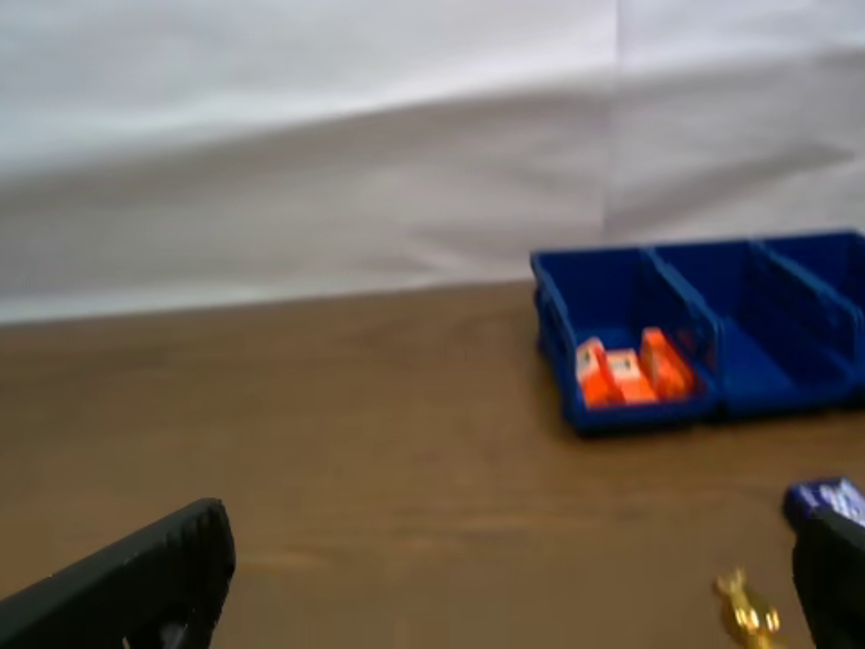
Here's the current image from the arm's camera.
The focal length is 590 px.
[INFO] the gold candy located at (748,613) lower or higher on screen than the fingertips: Lower.
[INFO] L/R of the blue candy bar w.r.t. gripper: Right.
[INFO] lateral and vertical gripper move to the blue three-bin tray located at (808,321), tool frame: 0.207 m to the right / 0.116 m down.
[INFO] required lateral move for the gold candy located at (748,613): Right.
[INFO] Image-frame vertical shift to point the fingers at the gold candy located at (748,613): Down.
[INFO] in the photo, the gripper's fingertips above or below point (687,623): Above.
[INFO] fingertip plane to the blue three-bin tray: 0.332 m.
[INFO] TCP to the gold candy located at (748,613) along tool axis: 0.123 m.
